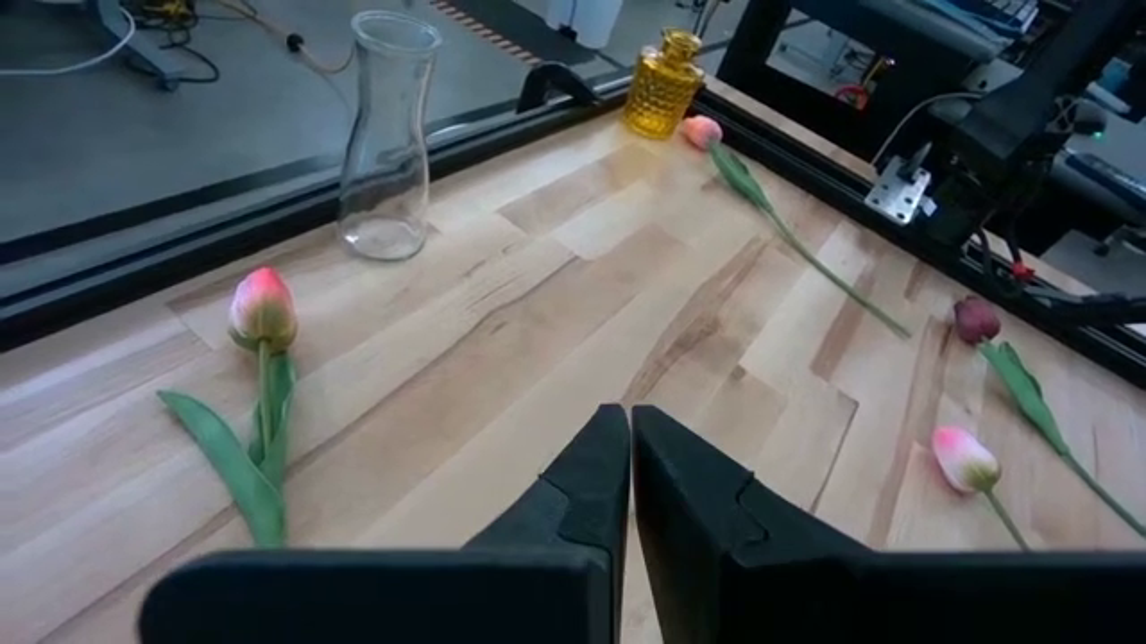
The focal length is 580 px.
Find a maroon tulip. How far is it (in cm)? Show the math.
Position in the image: (976, 321)
Opposite edges: (963, 301), (986, 341)
Size in the image = sqrt((986 - 963)^2 + (341 - 301)^2) = 46 px
Physical size ≈ 4.1 cm
Distance = focal length * physical size / size in the image = 580 * 4.1 / 46 = 51.7 cm
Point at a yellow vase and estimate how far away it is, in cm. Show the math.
Position in the image: (667, 77)
Opposite edges: (635, 75), (695, 91)
Size in the image = sqrt((695 - 635)^2 + (91 - 75)^2) = 62 px
Physical size ≈ 6.5 cm
Distance = focal length * physical size / size in the image = 580 * 6.5 / 62 = 60.8 cm
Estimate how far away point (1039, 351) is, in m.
0.553
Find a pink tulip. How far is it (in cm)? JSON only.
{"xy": [264, 322], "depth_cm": 29.4}
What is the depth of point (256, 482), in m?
0.253
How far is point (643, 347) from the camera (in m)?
0.400
